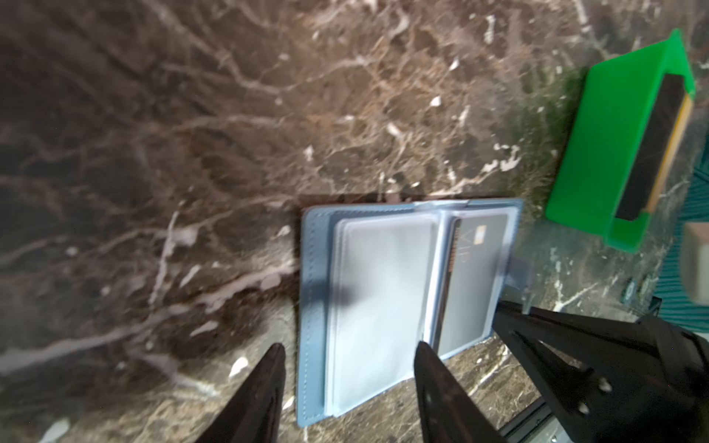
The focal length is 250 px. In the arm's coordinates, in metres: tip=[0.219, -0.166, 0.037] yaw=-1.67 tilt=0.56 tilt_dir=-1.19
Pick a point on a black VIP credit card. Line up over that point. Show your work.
Black VIP credit card: pixel (475, 275)
Spot straight below the gripper: (323, 327)
Offset right in the image ≈ 0.105 m
Offset up in the image ≈ -0.001 m
Image right, in the arm's axes = (cos(yaw), sin(yaw)) = (cos(-1.67), sin(-1.67)) = (-0.099, -0.995)
Image up, in the arm's axes = (-sin(yaw), cos(yaw)) = (0.995, -0.099)
Move = offset right × image right + offset up × image up = 0.105 × (-0.099, -0.995) + (-0.001) × (0.995, -0.099) = (-0.011, -0.104) m
Target = tip + move = (0.219, -0.166) + (-0.011, -0.104) = (0.208, -0.270) m
Distance to move = √((-0.011)² + (-0.104)²) = 0.105 m
Lined up before the move (within 0.02 m)? 0.105 ≥ 0.02, so no
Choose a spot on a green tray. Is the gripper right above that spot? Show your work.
Green tray: pixel (598, 145)
Spot straight below the gripper: (323, 327)
Offset right in the image ≈ 0.206 m
Offset up in the image ≈ 0.076 m
Image right, in the arm's axes = (cos(yaw), sin(yaw)) = (cos(-1.67), sin(-1.67)) = (-0.099, -0.995)
Image up, in the arm's axes = (-sin(yaw), cos(yaw)) = (0.995, -0.099)
Move = offset right × image right + offset up × image up = 0.206 × (-0.099, -0.995) + 0.076 × (0.995, -0.099) = (0.055, -0.212) m
Target = tip + move = (0.219, -0.166) + (0.055, -0.212) = (0.274, -0.378) m
Distance to move = √(0.055² + (-0.212)²) = 0.219 m
Lined up (within 0.02 m)? 0.219 ≥ 0.02, so no
